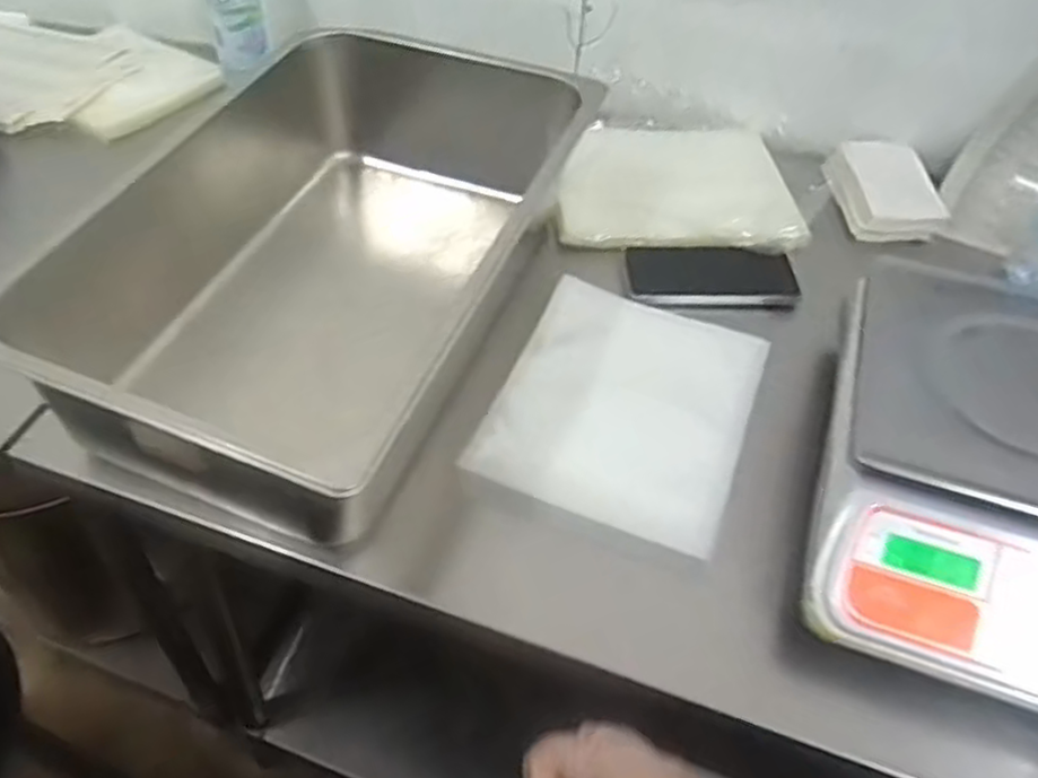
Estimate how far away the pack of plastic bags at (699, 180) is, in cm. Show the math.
Edges: (556, 218), (806, 220)
Real size ≈ 27.6 cm
Size in pixels = √((806 − 556)² + (220 − 218)²) = 250 px
Focal length ≈ 820 px
Depth = focal length × real size / size in pixels = 820 × 27.6 / 250 = 90.5 cm
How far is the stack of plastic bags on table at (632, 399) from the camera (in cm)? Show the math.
Edges: (502, 385), (738, 464)
Real size ≈ 21.5 cm
Size in pixels = √((738 − 502)² + (464 − 385)²) = 249 px
Depth = focal length × real size / size in pixels = 820 × 21.5 / 249 = 70.8 cm
